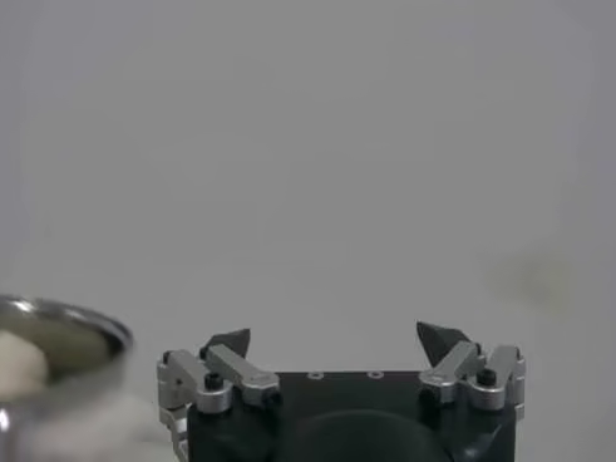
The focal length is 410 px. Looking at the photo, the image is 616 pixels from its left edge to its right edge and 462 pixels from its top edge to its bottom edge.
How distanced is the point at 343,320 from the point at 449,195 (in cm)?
21.7

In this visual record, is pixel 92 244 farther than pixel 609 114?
Yes

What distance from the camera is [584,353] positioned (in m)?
0.498

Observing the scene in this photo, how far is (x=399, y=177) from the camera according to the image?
1.797 ft

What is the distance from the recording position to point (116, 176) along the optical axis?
64.0cm

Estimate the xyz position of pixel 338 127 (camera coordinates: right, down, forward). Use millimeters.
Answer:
(42, -144, 578)

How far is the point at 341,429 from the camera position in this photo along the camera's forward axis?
13.2 centimetres

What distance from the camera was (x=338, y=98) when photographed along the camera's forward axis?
579 millimetres

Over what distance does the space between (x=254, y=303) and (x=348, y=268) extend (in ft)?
0.466

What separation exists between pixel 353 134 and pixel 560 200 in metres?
0.277

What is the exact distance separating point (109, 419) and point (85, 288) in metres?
0.438

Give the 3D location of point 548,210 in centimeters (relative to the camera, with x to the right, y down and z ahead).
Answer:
(30.3, -2.6, 51.0)

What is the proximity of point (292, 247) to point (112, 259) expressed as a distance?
0.288 meters

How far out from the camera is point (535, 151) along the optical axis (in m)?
0.516

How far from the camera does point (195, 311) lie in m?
0.603

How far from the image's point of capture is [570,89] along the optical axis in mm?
511

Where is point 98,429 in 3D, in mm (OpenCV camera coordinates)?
(-129, 122, 252)

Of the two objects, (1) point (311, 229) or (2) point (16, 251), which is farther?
(2) point (16, 251)

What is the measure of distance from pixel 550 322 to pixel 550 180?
0.178 metres

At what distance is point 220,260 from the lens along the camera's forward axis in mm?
605
